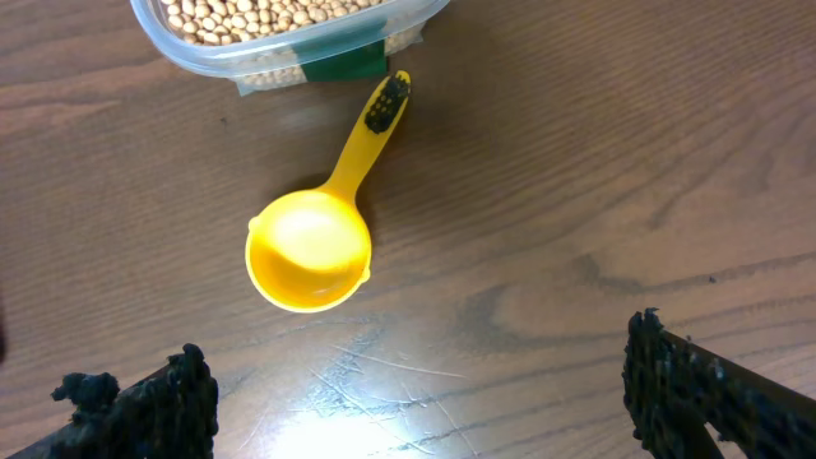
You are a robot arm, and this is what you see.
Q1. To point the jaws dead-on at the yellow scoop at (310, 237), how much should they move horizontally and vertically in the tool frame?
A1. 2.0 in to the left; 1.1 in down

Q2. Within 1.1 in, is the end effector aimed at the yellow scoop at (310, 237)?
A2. No

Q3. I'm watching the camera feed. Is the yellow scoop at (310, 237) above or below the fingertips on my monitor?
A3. Above

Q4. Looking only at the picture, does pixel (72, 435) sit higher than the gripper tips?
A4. No

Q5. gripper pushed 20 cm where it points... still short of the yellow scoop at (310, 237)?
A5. No

